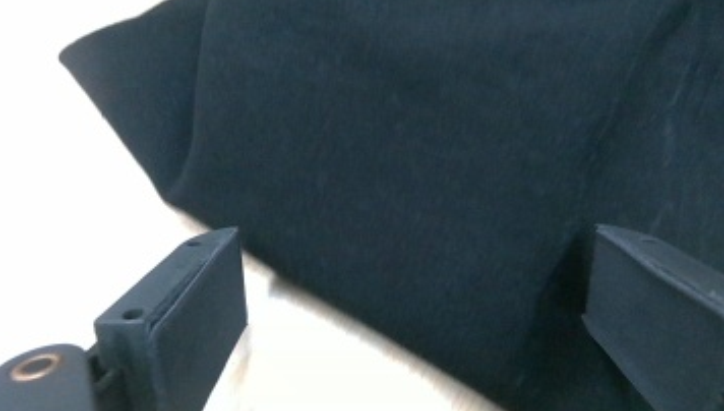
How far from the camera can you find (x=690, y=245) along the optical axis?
10.9cm

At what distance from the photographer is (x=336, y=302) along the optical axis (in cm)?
10.0

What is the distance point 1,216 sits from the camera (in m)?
0.129

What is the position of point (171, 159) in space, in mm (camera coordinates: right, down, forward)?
(-55, -13, 129)

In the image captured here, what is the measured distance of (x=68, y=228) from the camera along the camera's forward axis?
12.7cm

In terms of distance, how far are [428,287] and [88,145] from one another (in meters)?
0.116

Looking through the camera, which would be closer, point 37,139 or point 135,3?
point 37,139

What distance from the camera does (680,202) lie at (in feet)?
0.379

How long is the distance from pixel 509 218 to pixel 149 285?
80 millimetres

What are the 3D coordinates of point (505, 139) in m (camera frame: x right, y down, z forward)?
(0.038, -0.017, 0.116)

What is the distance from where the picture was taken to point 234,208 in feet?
0.385

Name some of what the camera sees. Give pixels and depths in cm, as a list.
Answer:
- cloth [434, 147]: 11.7 cm

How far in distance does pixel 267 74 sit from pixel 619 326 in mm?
108

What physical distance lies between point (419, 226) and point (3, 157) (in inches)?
5.19

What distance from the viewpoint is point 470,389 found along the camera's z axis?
0.091 metres

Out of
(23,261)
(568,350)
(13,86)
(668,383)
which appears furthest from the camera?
(13,86)

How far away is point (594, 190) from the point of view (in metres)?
0.111

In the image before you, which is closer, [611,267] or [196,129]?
[611,267]
